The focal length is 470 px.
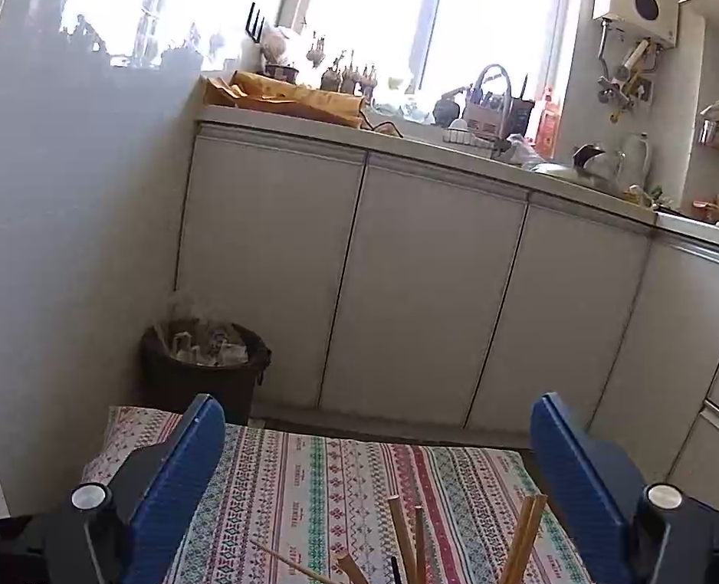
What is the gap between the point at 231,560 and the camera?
1.336 ft

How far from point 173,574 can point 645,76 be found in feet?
6.446

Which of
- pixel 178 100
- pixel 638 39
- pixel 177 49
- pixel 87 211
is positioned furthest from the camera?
pixel 638 39

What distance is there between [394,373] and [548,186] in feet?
1.938

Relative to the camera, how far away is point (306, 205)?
3.395 feet

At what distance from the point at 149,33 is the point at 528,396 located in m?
1.206

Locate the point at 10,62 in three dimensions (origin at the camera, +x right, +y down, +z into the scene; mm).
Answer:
(-338, -215, 320)

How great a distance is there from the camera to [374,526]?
1.648 ft

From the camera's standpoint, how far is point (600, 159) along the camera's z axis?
1444 millimetres

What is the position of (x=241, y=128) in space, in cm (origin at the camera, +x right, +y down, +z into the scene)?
(-26.4, -35.9, 97.7)

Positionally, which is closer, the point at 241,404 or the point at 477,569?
the point at 477,569

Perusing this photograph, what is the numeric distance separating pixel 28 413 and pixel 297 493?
35.8cm

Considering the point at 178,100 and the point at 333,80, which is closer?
the point at 178,100

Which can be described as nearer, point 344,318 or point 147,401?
point 147,401

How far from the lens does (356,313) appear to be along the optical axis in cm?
111.0

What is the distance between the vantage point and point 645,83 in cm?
143.4

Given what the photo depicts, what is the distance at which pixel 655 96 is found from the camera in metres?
1.432

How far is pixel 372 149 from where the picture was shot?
3.293 ft

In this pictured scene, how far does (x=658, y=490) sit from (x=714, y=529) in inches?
0.57

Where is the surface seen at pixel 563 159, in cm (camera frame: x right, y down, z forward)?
(72.6, -47.0, 152.8)

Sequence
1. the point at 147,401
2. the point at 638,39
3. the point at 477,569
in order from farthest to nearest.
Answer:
1. the point at 638,39
2. the point at 147,401
3. the point at 477,569

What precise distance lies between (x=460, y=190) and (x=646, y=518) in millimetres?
1028

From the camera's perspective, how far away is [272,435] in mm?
636
